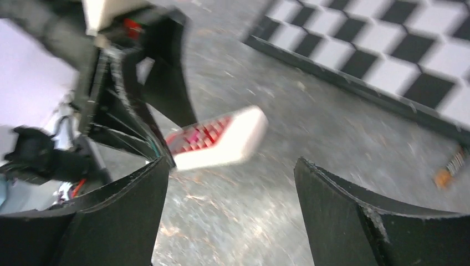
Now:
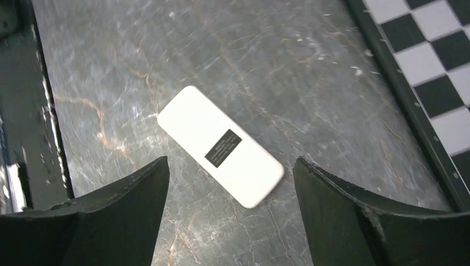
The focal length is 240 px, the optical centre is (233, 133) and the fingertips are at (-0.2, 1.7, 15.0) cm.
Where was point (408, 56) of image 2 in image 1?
[322, 57]
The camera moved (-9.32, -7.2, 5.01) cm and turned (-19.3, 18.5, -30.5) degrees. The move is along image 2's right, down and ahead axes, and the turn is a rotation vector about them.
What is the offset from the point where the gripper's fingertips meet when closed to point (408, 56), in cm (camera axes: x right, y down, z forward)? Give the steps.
Match in image 1: (322, 57)
Lens distortion: small
Corrected for the turn = (322, 57) rotated by (19.3, -18.5, 30.5) degrees = (298, 12)
Disparity in x = 298 - 408 = -110 px
Pixels from centre = 298 - 233 = 65 px
Depth = (focal length * move right - pixels from centre * move ahead) / disparity = (240 * (-9.32) - 65 * 5.01) / (-110) = (-2236.8 - 325.65) / (-110) = -2562.45 / (-110) = 23.3 cm
Right of the camera ≈ 17.1 cm
Down from the camera ≈ -7.7 cm
Offset = (right, down, depth) - fingertips = (17.1, -7.7, 23.3) - (-0.2, 1.7, 15.0) = (17.3, -9.4, 8.3) cm
Between the fingers? no
